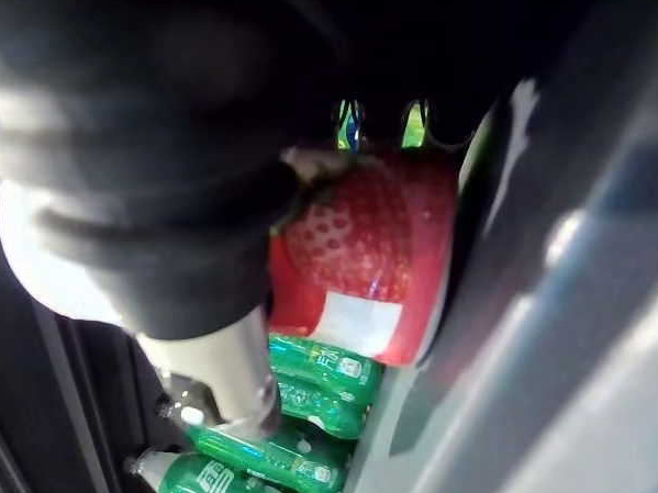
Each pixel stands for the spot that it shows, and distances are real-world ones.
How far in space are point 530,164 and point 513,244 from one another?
0.054 ft

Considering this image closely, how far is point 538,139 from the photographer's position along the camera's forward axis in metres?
0.068

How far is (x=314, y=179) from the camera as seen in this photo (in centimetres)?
9.1

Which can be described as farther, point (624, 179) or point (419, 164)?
point (419, 164)

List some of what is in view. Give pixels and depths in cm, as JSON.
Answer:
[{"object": "red jar", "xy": [364, 250], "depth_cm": 8.7}]

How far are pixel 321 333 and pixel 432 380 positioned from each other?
0.121 ft

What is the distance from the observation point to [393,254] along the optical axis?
87mm

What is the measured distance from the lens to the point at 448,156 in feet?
0.322

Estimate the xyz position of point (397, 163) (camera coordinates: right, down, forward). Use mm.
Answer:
(19, -23, 94)

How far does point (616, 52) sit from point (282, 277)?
0.078 m

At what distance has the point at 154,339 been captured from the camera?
0.066 metres

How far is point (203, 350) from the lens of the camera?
0.069 meters

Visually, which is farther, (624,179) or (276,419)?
(276,419)

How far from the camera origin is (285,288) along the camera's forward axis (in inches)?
3.61

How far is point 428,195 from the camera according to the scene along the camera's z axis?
0.293ft

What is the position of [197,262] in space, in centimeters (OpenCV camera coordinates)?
(-2.3, 0.3, 5.7)

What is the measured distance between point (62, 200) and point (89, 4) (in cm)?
2.7

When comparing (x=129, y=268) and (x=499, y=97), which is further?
(x=499, y=97)
